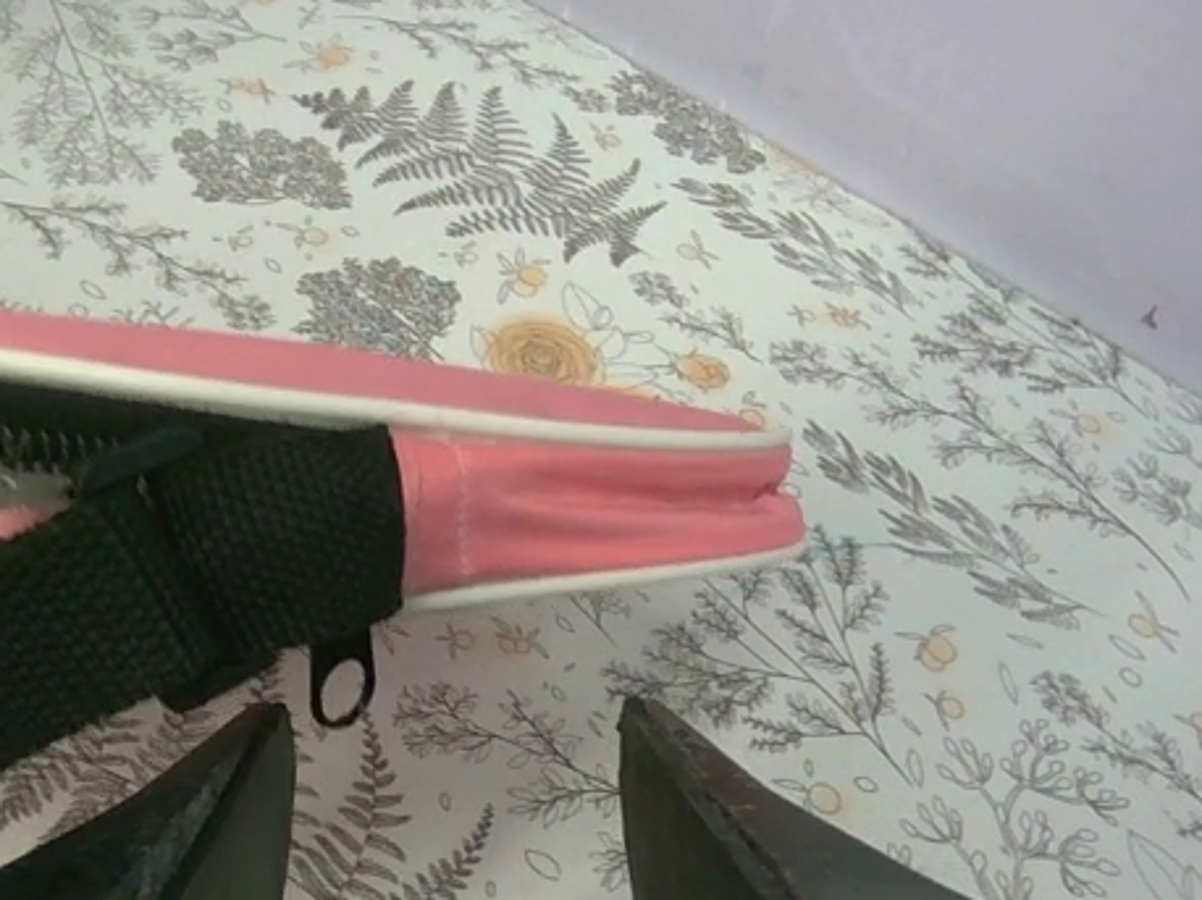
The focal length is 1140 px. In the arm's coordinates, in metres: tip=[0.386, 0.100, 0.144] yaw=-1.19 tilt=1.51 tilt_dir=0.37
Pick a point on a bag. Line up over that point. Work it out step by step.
Bag: at (9, 568)
Where the gripper would land: (450, 727)
Error right in the picture ≈ -0.046 m
Error up in the picture ≈ -0.011 m (measured parallel to the ground, though from here the point appears above the landing spot)
Picture right, in the arm's axes = (cos(yaw), sin(yaw)) = (cos(-1.19), sin(-1.19)) = (0.372, -0.928)
Picture up, in the arm's axes = (-sin(yaw), cos(yaw)) = (0.928, 0.372)
Move = error right * picture right + error up * picture up = -0.046 * (0.372, -0.928) + (-0.011) * (0.928, 0.372) = (-0.027, 0.039) m
Goal = tip + move = (0.386, 0.100) + (-0.027, 0.039) = (0.359, 0.139) m
Distance to move = sqrt((-0.027)^2 + 0.039^2) = 0.047 m
Lined up already (within 0.02 m)? 0.047 >= 0.02, so no
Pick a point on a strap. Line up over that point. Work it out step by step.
Strap: at (219, 560)
Where the gripper would land: (450, 727)
Error right in the picture ≈ -0.028 m
Error up in the picture ≈ -0.006 m (measured parallel to the ground, though from here the point appears above the landing spot)
Picture right, in the arm's axes = (cos(yaw), sin(yaw)) = (cos(-1.19), sin(-1.19)) = (0.372, -0.928)
Picture up, in the arm's axes = (-sin(yaw), cos(yaw)) = (0.928, 0.372)
Move = error right * picture right + error up * picture up = -0.028 * (0.372, -0.928) + (-0.006) * (0.928, 0.372) = (-0.016, 0.024) m
Goal = tip + move = (0.386, 0.100) + (-0.016, 0.024) = (0.370, 0.124) m
Distance to move = sqrt((-0.016)^2 + 0.024^2) = 0.029 m
Lined up already (within 0.02 m)? 0.029 >= 0.02, so no
